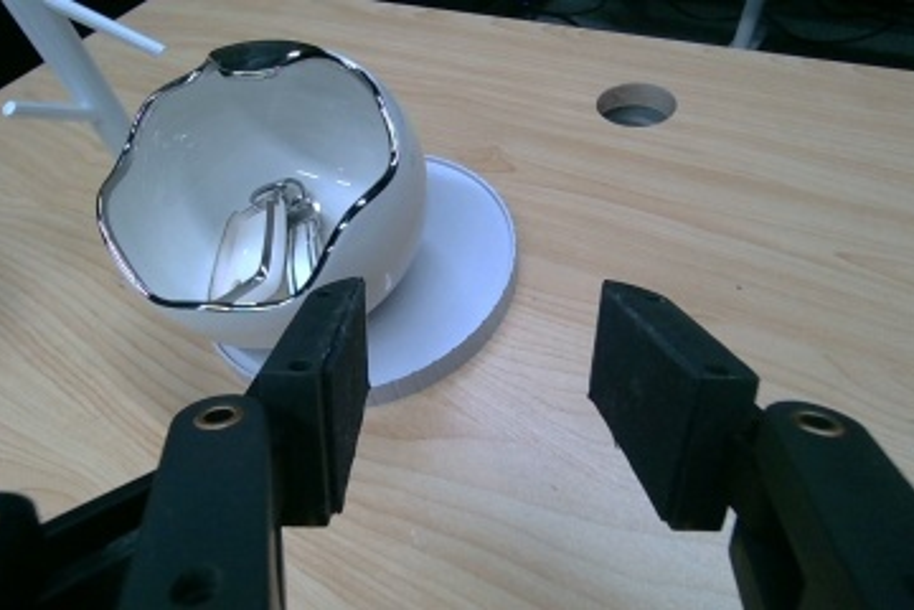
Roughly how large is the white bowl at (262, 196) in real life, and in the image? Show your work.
True span: about 13.9 cm
Edges: (132, 125), (409, 263)
Apparent span = sqrt((409 - 132)^2 + (263 - 125)^2) = 309 px
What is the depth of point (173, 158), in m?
0.261
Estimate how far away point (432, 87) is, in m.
0.407
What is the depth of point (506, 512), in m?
0.213
